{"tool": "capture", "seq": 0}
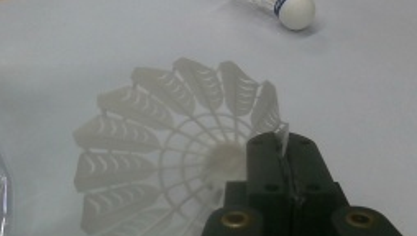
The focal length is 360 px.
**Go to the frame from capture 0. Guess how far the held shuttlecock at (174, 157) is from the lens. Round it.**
About 5in from the camera.

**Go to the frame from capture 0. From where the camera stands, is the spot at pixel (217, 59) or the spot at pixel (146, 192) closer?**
I'd say the spot at pixel (146, 192).

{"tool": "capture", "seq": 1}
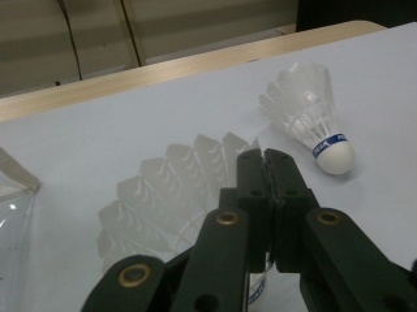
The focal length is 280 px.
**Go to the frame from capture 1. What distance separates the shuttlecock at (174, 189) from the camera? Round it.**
Estimated at 6in.

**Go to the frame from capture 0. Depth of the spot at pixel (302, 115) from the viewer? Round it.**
It's roughly 8in from the lens.

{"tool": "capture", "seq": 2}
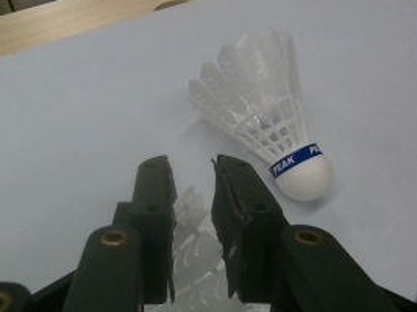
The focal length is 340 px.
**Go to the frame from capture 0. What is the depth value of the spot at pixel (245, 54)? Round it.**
9in, roughly.

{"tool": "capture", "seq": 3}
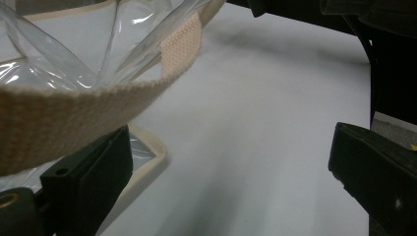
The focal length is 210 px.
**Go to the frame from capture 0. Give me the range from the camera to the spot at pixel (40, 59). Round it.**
It's roughly 10in from the lens.

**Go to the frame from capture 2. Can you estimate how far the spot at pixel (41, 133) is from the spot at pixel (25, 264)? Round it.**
About 3in, straight-line.

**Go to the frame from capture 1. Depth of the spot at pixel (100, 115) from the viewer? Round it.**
Maybe 11in.

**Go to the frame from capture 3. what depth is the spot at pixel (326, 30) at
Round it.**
That's 20in.

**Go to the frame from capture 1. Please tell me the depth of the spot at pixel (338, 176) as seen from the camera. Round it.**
Roughly 8in.

